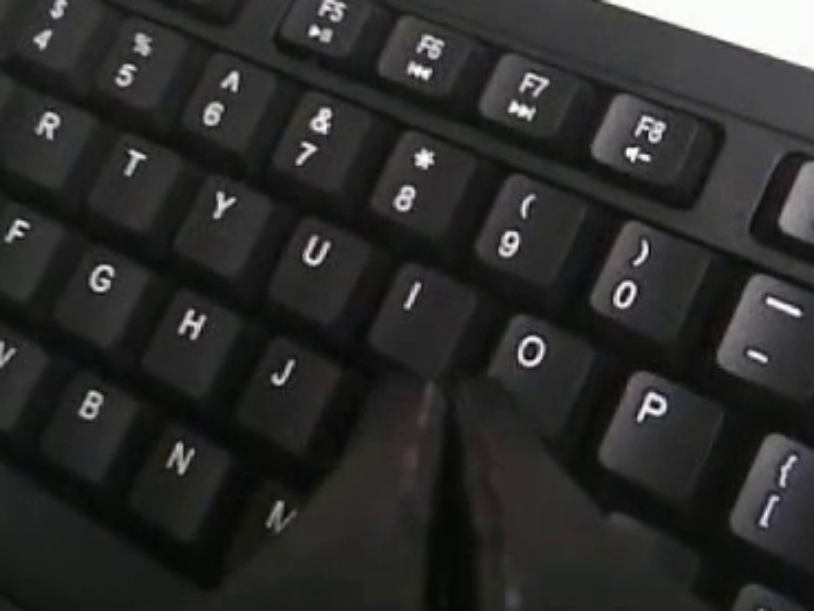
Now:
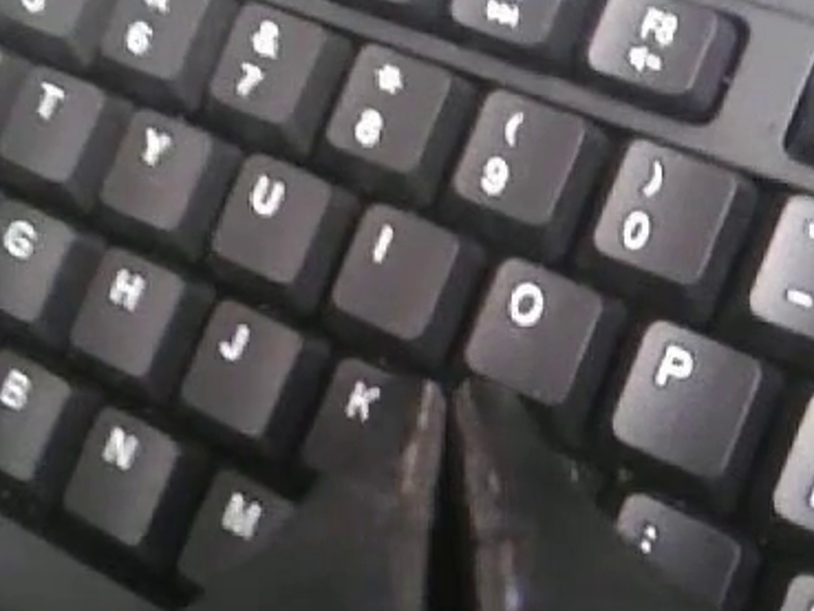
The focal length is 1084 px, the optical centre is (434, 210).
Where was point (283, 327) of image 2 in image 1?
[325, 361]
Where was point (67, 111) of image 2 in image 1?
[148, 172]
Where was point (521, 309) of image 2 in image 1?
[527, 355]
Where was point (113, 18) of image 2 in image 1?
[192, 97]
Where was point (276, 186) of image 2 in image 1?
[324, 243]
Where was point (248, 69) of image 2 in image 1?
[305, 145]
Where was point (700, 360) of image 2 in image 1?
[673, 404]
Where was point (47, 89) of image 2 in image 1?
[132, 153]
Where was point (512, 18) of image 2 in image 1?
[530, 115]
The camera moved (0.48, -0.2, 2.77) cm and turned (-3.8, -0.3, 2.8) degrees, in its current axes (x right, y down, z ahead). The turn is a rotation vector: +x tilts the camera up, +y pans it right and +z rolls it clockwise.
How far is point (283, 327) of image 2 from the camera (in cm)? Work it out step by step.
Match in image 1: (325, 361)
Lens distortion: small
Without the rotation = (325, 361) rotated by (3.8, 0.3, -2.8) degrees = (337, 293)
Parallax in x = 337 - 283 = 54 px
Pixels from centre = 337 - 434 = -97 px
Depth = (focal length × move right - pixels from centre × move ahead) / parallax = (1084 × 0.48 - (-97) × 2.77) / 54 = (520.32 - (-268.69)) / 54 = 789.01 / 54 = 14.6 cm
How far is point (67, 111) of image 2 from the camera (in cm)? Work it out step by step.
Match in image 1: (148, 172)
Lens distortion: small
Without the rotation = (148, 172) rotated by (3.8, 0.3, -2.8) degrees = (150, 114)
Parallax in x = 150 - 67 = 83 px
Pixels from centre = 150 - 434 = -284 px
Depth = (focal length × move right - pixels from centre × move ahead) / parallax = (1084 × 0.48 - (-284) × 2.77) / 83 = (520.32 - (-786.68)) / 83 = 1307 / 83 = 15.7 cm
